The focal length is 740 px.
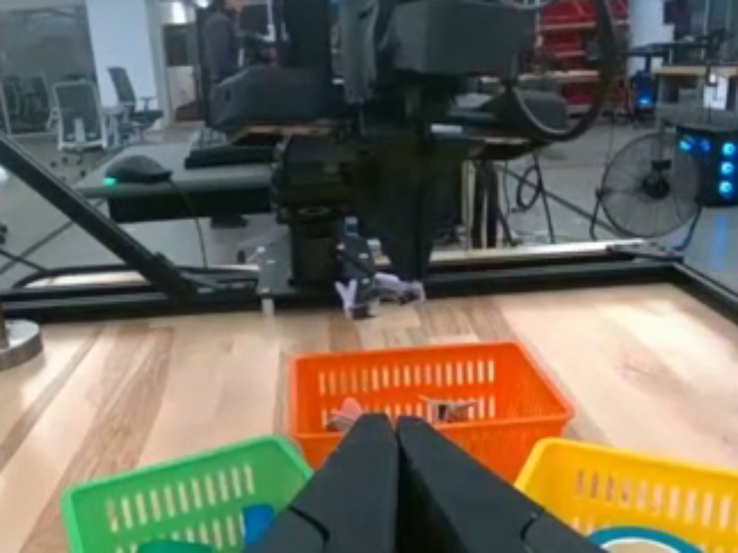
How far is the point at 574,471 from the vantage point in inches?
14.18

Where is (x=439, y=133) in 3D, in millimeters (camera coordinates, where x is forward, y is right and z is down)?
(394, 36, -74)

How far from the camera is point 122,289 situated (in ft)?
2.558

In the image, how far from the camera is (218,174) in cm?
114.6

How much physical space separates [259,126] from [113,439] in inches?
10.47

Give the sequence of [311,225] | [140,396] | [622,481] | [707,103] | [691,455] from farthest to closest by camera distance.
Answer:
[707,103]
[311,225]
[140,396]
[691,455]
[622,481]

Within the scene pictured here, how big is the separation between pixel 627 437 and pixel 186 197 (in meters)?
0.811

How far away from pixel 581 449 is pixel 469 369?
0.463 feet

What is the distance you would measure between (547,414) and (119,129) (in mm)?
3962

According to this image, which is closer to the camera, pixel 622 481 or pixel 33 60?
pixel 622 481

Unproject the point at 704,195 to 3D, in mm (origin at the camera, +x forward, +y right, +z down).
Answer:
(3810, 1663, -397)

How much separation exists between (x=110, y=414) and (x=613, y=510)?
1.179ft

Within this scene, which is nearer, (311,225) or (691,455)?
(691,455)

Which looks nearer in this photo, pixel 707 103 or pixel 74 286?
pixel 74 286

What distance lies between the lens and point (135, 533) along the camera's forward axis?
34.9 centimetres

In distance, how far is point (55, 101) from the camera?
3879mm

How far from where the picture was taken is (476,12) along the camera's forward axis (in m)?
0.346

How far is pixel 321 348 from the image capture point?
0.652 metres

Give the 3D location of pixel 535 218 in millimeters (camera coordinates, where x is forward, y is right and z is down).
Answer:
(3377, 736, -255)

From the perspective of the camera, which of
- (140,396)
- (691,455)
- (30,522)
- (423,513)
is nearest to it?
(423,513)

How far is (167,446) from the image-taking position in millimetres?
489

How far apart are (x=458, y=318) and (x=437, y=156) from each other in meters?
0.334

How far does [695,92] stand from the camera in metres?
4.105
